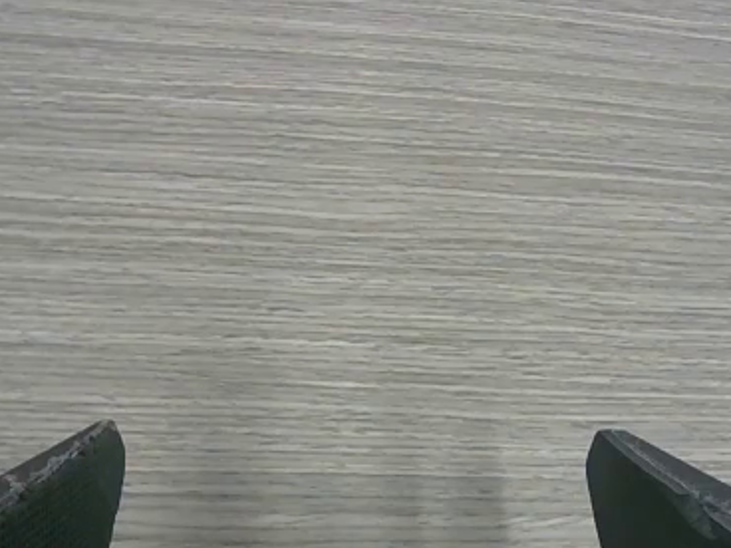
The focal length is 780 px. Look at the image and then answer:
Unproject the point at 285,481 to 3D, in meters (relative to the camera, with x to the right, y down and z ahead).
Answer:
(-0.020, 0.053, 0.195)

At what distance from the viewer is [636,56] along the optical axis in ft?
0.929

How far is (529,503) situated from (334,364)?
0.064m

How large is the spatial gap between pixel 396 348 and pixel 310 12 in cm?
12.7

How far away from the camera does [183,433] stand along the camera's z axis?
19.8 cm

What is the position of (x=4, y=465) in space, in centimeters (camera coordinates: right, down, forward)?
(-8.9, 4.7, 19.0)

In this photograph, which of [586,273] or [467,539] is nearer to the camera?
[467,539]

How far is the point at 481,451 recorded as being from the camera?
0.669 feet

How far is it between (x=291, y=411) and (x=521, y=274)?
0.080 meters

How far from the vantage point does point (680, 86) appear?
0.278 m

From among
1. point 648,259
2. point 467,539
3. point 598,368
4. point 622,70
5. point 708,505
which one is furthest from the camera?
point 622,70

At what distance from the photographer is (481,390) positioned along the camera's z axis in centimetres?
21.3

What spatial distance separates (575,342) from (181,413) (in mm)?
112

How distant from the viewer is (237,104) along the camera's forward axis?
25.3cm

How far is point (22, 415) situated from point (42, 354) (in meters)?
0.017

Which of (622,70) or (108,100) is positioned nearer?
(108,100)

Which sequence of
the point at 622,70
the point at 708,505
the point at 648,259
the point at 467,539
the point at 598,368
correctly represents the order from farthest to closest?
1. the point at 622,70
2. the point at 648,259
3. the point at 598,368
4. the point at 467,539
5. the point at 708,505

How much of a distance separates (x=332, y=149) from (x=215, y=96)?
0.042 meters

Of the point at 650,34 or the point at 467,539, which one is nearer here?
the point at 467,539

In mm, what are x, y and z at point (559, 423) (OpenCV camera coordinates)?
(53, 41, 210)

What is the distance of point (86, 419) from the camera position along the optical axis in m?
0.198

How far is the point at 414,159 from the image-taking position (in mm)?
250

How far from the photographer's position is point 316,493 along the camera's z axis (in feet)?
0.637
